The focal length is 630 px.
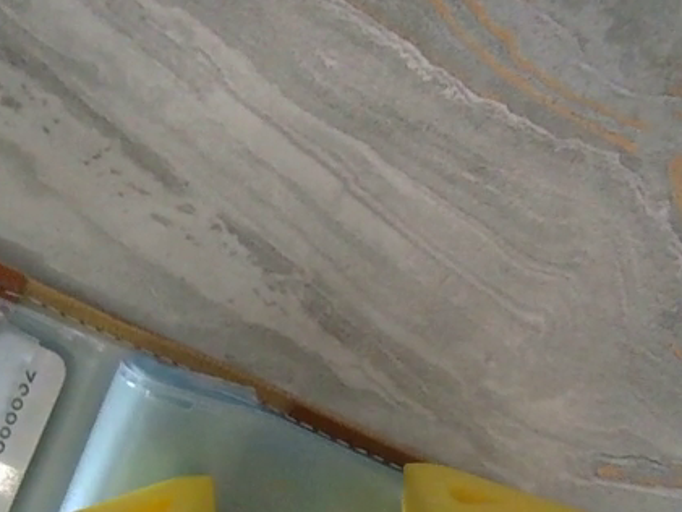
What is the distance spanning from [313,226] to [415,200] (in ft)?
0.052

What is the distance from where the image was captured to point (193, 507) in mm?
78

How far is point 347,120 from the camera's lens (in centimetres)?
9.5

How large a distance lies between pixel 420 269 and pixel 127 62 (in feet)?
0.176

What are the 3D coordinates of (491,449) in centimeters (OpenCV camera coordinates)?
(2.4, 3.1, 10.2)

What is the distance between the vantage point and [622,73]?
97 mm

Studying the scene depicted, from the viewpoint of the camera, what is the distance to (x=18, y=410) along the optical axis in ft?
0.298

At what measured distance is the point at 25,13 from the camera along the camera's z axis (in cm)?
9.0

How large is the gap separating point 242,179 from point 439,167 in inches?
1.17

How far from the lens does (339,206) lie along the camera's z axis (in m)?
0.096

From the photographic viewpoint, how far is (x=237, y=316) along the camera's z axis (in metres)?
0.097

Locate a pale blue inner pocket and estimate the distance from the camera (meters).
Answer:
(269, 430), 0.090 meters

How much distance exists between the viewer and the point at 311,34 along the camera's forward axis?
0.306ft

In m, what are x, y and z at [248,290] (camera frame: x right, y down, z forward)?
(-0.014, 0.005, 0.096)

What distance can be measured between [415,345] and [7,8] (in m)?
0.079
